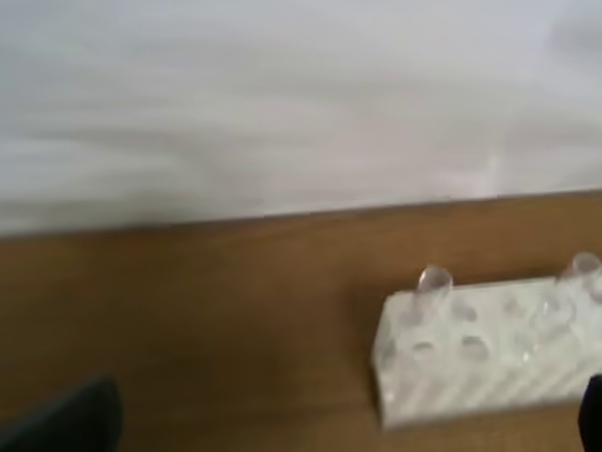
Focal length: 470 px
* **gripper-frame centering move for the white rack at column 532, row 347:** 10 cm right and 11 cm down
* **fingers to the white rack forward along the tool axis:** 15 cm
